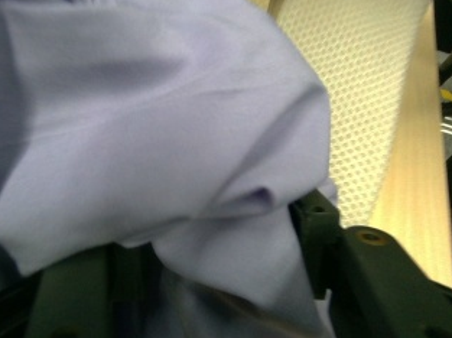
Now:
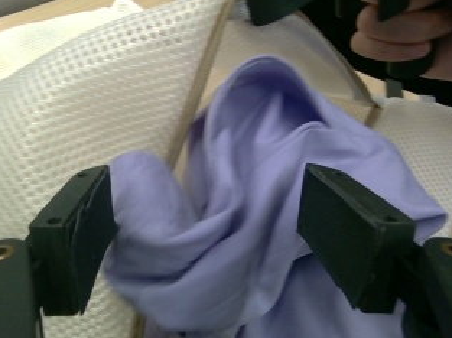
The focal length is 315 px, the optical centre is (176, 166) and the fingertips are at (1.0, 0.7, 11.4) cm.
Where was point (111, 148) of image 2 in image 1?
out of view
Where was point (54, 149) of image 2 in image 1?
out of view
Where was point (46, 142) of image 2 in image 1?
out of view
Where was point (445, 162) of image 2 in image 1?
[381, 39]
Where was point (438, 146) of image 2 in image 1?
[371, 17]
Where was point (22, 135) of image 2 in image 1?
out of view
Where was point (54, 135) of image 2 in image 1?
out of view
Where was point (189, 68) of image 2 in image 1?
out of view
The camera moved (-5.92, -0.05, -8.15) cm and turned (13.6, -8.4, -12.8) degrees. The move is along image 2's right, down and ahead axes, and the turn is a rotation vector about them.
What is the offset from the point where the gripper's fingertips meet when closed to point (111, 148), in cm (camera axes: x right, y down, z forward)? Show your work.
Match in image 1: out of view, so can't triangulate
Estimated depth ~ 14.1 cm
Right of the camera = (x - centre x) * depth / focal length = (111 - 176) * 14.1 / 315 = -2.9 cm
Down from the camera = (y - centre y) * depth / focal length = (148 - 166) * 14.1 / 315 = -0.8 cm
Offset = (right, down, depth) - fingertips = (-2.9, -0.8, 14.1) - (1.0, 0.7, 11.4) = (-3.9, -1.5, 2.7) cm
Would the fingertips close on that exact spot? no
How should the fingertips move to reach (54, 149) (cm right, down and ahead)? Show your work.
Match in image 1: out of view, so can't triangulate
Estimated depth ~ 13.7 cm
Right of the camera = (x - centre x) * depth / focal length = (54 - 176) * 13.7 / 315 = -5.3 cm
Down from the camera = (y - centre y) * depth / focal length = (149 - 166) * 13.7 / 315 = -0.7 cm
Offset = (right, down, depth) - fingertips = (-5.3, -0.7, 13.7) - (1.0, 0.7, 11.4) = (-6.3, -1.4, 2.3) cm
Would the fingertips close on that exact spot? no
